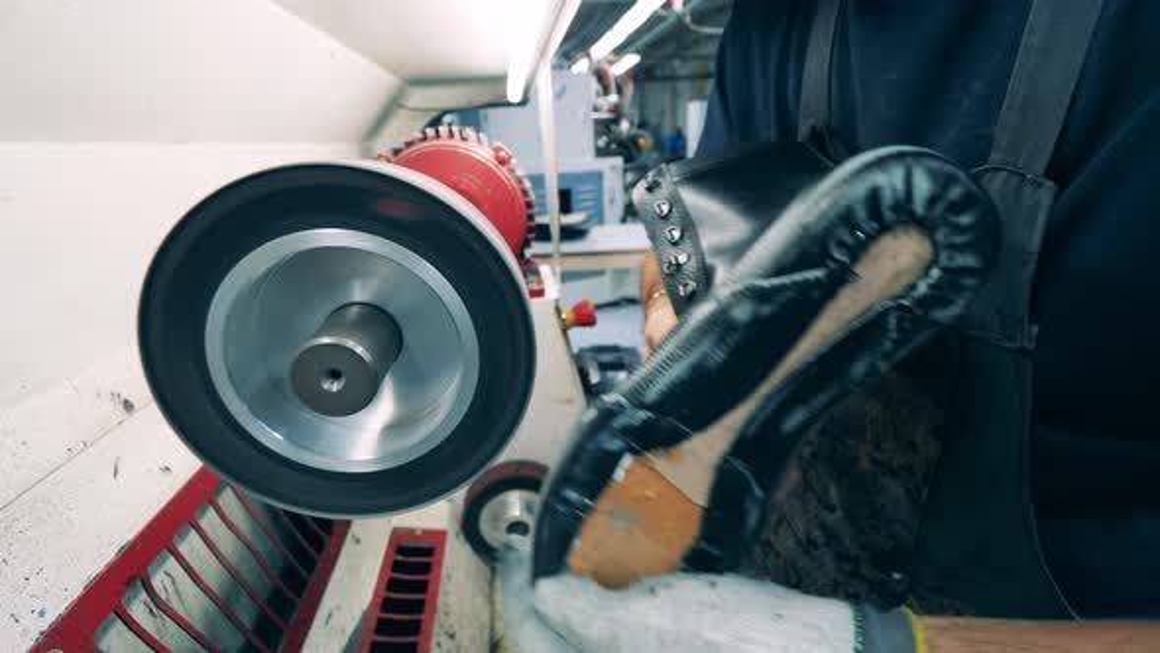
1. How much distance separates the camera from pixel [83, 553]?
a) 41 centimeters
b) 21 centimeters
a)
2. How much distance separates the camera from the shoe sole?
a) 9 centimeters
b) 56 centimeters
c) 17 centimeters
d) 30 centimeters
d)
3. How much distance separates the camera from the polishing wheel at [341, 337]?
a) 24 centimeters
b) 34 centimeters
b)
